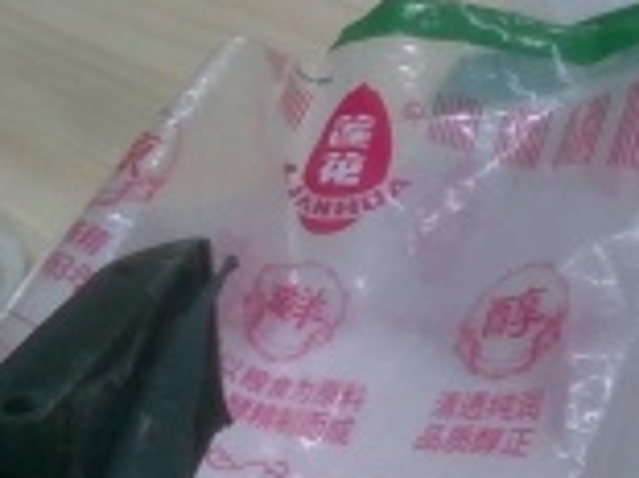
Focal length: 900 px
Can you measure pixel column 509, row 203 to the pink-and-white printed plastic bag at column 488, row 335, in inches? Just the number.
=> 0.9
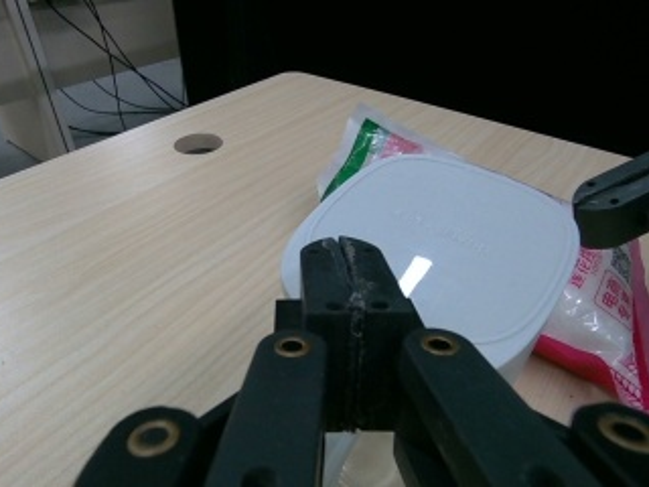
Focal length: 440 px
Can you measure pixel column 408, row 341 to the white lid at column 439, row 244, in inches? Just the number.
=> 3.0
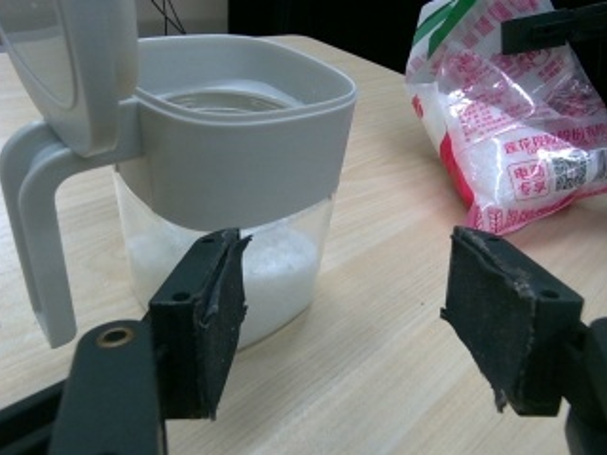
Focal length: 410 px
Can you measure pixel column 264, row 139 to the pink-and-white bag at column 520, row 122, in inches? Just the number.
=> 9.2
